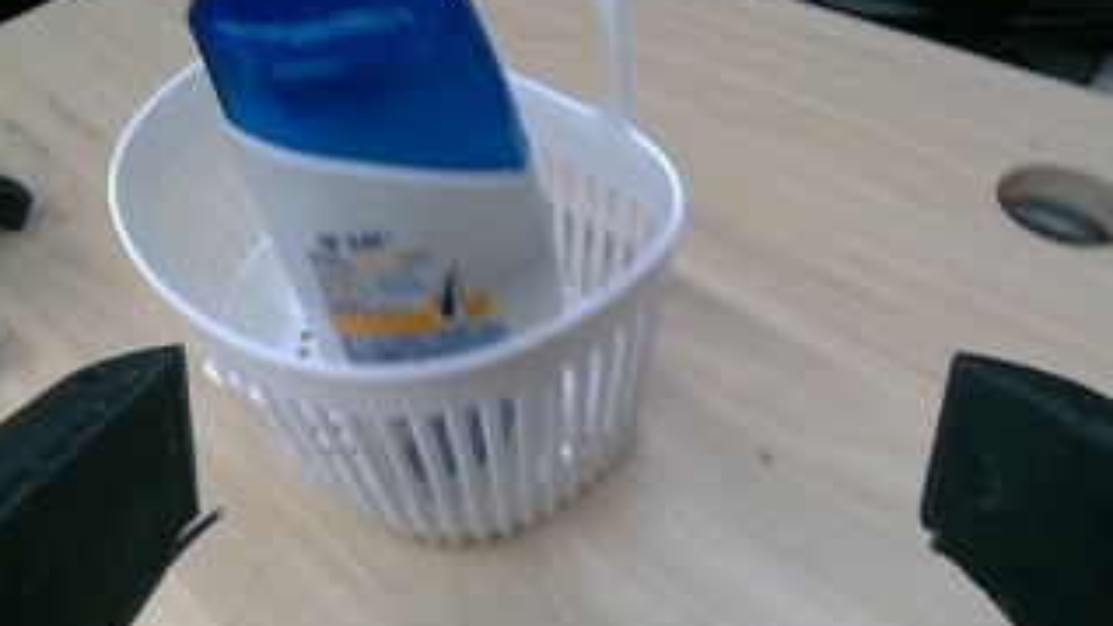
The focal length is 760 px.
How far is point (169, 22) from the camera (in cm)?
45.9
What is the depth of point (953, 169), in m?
0.319
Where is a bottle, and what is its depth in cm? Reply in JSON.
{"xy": [386, 180], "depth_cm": 13.3}
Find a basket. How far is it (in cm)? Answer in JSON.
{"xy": [442, 421], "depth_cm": 17.7}
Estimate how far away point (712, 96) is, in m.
0.367
